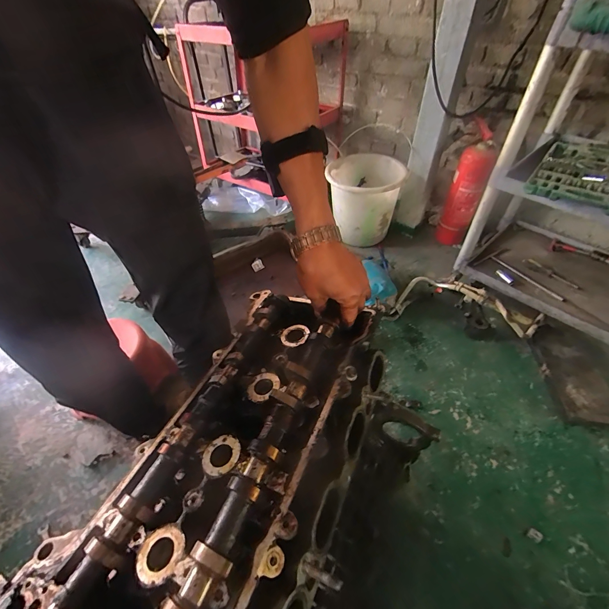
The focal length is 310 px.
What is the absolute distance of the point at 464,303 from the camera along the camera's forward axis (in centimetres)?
112.0

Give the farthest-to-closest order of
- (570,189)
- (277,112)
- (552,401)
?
(552,401) > (570,189) > (277,112)

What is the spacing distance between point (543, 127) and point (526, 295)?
0.601 meters

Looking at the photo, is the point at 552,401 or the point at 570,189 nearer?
the point at 570,189

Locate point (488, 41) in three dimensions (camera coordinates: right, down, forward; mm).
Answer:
(633, -902, 1073)

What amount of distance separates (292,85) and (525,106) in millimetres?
796

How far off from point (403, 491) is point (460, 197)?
1106mm

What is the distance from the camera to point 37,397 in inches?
37.44

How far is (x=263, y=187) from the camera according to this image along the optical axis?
1696 millimetres

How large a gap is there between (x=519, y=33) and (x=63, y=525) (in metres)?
1.888

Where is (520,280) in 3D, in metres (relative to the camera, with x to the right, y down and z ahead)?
(0.753, -0.082, 1.089)

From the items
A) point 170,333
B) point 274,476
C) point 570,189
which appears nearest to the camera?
point 274,476

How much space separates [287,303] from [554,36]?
2.685 ft

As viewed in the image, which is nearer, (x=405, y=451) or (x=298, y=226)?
(x=298, y=226)

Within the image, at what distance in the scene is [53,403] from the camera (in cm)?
93.9

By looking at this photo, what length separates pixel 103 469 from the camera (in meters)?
0.809

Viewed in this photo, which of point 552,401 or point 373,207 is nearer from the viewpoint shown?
point 552,401

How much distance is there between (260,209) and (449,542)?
4.920 feet

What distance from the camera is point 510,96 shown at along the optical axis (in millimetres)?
1094

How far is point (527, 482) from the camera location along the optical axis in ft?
2.505

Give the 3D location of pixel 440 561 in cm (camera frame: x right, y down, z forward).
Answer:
(29.4, 55.6, 67.5)

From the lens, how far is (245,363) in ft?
1.359

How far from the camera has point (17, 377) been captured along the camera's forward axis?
39.17 inches
